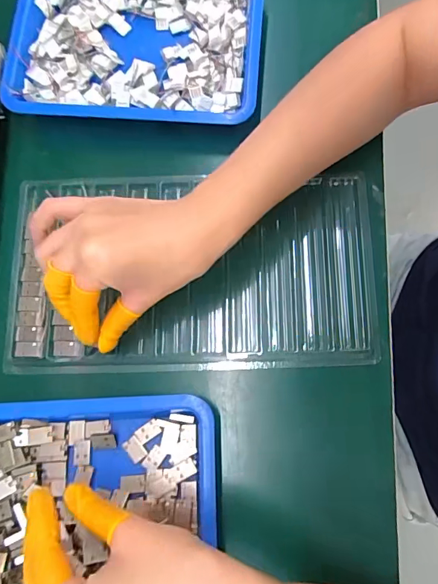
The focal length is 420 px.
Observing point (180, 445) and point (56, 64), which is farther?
point (56, 64)

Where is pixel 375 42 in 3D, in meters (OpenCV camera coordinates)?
(0.119, -0.182, 0.309)

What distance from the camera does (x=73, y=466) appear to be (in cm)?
31.7

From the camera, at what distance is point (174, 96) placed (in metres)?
0.39

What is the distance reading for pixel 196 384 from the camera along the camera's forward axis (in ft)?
1.09

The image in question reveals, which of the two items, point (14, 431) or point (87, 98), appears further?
point (87, 98)

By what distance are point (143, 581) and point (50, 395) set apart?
6.94 inches

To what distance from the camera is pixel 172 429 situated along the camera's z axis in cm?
31.5

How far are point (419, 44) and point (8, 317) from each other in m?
0.38

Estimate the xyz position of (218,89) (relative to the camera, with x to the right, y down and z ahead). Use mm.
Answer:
(4, -175, 383)

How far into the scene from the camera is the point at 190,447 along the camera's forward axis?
0.31 meters

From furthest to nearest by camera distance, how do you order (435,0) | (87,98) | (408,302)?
(408,302) > (87,98) > (435,0)

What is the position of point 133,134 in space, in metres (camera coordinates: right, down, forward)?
(-0.067, -0.131, 0.376)

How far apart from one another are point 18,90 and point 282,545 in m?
0.44

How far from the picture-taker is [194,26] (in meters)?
0.41

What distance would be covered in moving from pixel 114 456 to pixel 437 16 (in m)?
0.39

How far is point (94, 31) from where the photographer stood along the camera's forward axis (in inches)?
16.20

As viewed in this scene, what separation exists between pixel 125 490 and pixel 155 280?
0.517 ft

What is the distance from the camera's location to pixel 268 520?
0.31 metres

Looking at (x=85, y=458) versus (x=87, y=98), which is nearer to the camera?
(x=85, y=458)

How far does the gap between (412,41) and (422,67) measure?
2.1 centimetres

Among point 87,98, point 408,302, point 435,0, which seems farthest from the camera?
point 408,302

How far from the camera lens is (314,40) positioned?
1.498 ft
